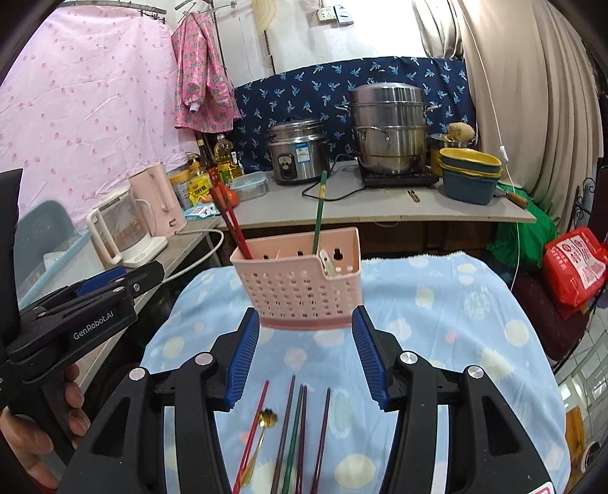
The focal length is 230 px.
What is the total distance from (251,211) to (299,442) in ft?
2.348

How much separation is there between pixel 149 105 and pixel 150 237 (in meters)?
0.702

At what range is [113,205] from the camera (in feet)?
1.573

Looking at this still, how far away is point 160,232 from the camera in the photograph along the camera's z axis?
2.176 ft

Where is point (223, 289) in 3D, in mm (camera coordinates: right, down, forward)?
(-174, 72, 476)

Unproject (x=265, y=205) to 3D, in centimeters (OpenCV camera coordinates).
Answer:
(-14.1, -17.6, 81.3)

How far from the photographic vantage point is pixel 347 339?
0.352 metres

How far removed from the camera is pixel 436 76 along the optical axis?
0.722 metres

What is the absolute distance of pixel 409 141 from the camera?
0.671 meters

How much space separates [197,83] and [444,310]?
1.230m

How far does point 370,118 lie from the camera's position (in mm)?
666

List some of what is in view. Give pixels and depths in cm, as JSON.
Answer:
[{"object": "pink caddy", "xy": [300, 283], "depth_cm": 33.3}]

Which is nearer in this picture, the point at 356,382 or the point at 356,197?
the point at 356,382

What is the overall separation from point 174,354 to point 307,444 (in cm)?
29.6

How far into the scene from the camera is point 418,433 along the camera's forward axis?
1.69 inches

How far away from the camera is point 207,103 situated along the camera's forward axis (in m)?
0.948

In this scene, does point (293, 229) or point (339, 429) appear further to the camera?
point (293, 229)

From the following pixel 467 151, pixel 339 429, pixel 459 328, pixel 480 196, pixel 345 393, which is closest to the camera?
pixel 339 429
